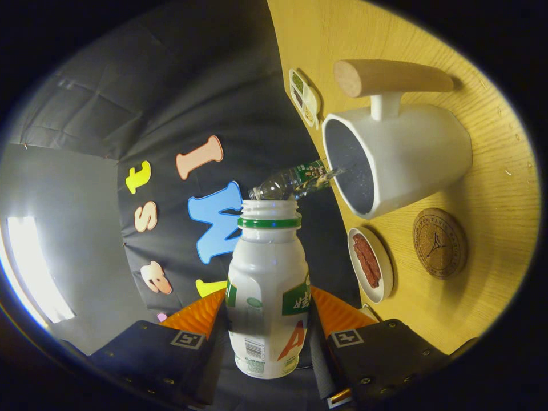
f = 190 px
The distance between the lens and point (124, 132) is 84 cm.
The distance from the camera to point (218, 160) is 85 cm.
When point (131, 192) and point (408, 318) are compared by distance to the camera, the closer is point (408, 318).
Looking through the camera, point (343, 263) is about 69 cm away.
Measured from the camera, the farther of point (222, 303) and point (208, 106) is point (208, 106).
